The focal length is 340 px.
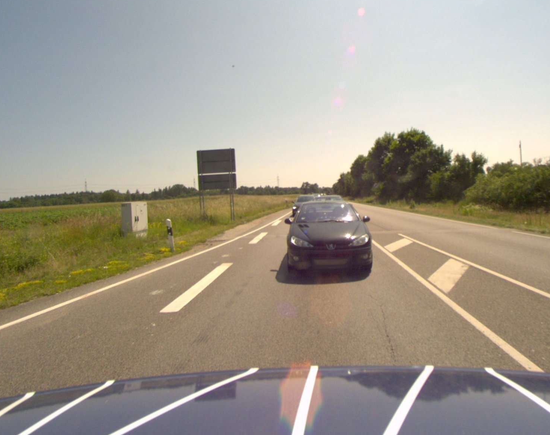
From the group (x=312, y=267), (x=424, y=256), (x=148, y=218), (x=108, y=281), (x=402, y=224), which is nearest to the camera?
(x=312, y=267)

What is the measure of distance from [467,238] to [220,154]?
571 inches

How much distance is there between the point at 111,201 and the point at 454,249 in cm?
7378

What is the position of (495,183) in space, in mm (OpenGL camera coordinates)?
(14332, 2198, -20226)

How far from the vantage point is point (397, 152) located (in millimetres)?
45318

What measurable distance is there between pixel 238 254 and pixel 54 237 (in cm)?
788

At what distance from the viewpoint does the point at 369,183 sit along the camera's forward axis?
66823 mm

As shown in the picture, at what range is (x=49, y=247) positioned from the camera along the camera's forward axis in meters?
11.7

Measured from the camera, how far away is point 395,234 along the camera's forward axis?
12552 mm

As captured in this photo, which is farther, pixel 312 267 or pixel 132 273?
pixel 132 273

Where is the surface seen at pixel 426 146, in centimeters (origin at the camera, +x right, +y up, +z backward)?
(2113, 982, -4412)

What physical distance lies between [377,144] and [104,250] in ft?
157

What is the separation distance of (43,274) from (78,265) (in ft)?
2.46

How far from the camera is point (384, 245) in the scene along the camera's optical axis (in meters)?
10.1

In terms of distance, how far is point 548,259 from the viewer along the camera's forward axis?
23.6ft

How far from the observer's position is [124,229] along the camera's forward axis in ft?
42.6

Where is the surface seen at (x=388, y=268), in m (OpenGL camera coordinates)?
(2.49, -1.09, -7.13)

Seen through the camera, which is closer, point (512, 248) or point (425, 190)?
point (512, 248)

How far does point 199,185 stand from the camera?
20.9m

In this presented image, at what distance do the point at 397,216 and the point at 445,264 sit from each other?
50.8 feet

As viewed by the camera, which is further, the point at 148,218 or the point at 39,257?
the point at 148,218

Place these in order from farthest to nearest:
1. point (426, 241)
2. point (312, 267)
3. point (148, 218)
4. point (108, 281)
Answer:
point (148, 218)
point (426, 241)
point (108, 281)
point (312, 267)

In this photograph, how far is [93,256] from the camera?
408 inches
